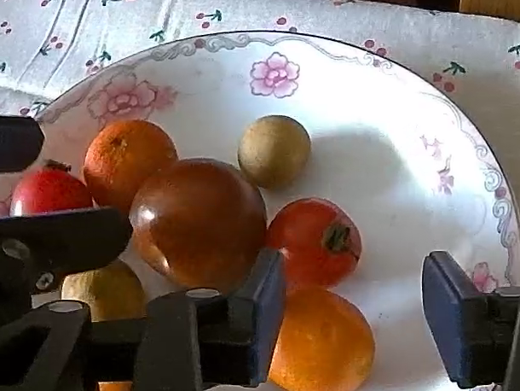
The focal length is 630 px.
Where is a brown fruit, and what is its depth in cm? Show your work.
Position in the image: (197, 217)
Edges: (168, 277), (229, 165)
Span in pixels = sqrt((229 - 168)^2 + (277 - 165)^2) = 128 px
Real span ≈ 3.9 cm
Depth = focal length * real span / span in pixels = 630 * 3.9 / 128 = 19.2 cm
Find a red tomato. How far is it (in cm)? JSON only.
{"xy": [315, 236], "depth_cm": 18.2}
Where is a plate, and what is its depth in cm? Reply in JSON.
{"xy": [401, 155], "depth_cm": 21.8}
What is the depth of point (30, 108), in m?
0.258
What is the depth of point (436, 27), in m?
0.262
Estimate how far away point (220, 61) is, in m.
0.238
